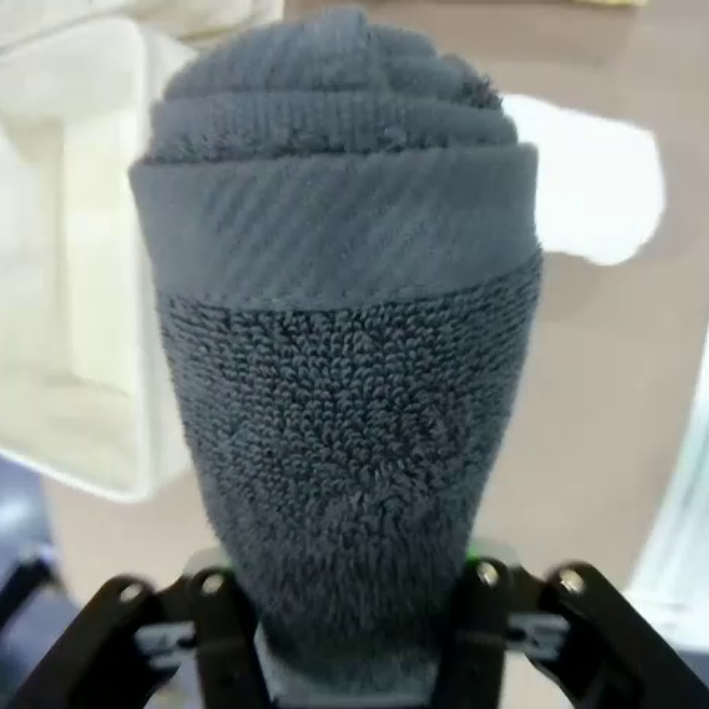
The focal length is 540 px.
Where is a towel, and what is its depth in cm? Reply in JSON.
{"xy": [347, 371], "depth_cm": 7.4}
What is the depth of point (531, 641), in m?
0.099
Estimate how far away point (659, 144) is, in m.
0.283
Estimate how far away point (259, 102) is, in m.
0.062
